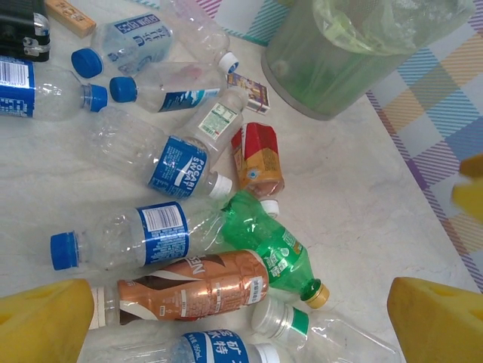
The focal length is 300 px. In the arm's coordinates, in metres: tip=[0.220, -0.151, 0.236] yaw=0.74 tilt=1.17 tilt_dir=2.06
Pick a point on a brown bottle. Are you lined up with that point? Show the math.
Brown bottle: pixel (188, 287)
Spot straight below the gripper: (107, 362)
Gap right in the image ≈ 0.044 m
Gap up in the image ≈ 0.054 m
Image right, in the arm's axes = (cos(yaw), sin(yaw)) = (cos(0.74), sin(0.74)) = (0.738, 0.674)
Image up, in the arm's axes = (-sin(yaw), cos(yaw)) = (-0.674, 0.738)
Move = gap right × image right + gap up × image up = 0.044 × (0.738, 0.674) + 0.054 × (-0.674, 0.738) = (-0.004, 0.070) m
New position = tip + move = (0.220, -0.151) + (-0.004, 0.070) = (0.216, -0.081) m
Distance to move = √((-0.004)² + 0.070²) = 0.070 m
Lined up (within 0.02 m)? 0.070 ≥ 0.02, so no
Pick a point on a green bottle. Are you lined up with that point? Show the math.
Green bottle: pixel (264, 243)
Spot straight below the gripper: (107, 362)
Gap right in the image ≈ 0.125 m
Gap up in the image ≈ 0.113 m
Image right, in the arm's axes = (cos(yaw), sin(yaw)) = (cos(0.74), sin(0.74)) = (0.738, 0.674)
Image up, in the arm's axes = (-sin(yaw), cos(yaw)) = (-0.674, 0.738)
Move = gap right × image right + gap up × image up = 0.125 × (0.738, 0.674) + 0.113 × (-0.674, 0.738) = (0.016, 0.168) m
New position = tip + move = (0.220, -0.151) + (0.016, 0.168) = (0.236, 0.017) m
Distance to move = √(0.016² + 0.168²) = 0.169 m
Lined up (within 0.02 m)? 0.169 ≥ 0.02, so no
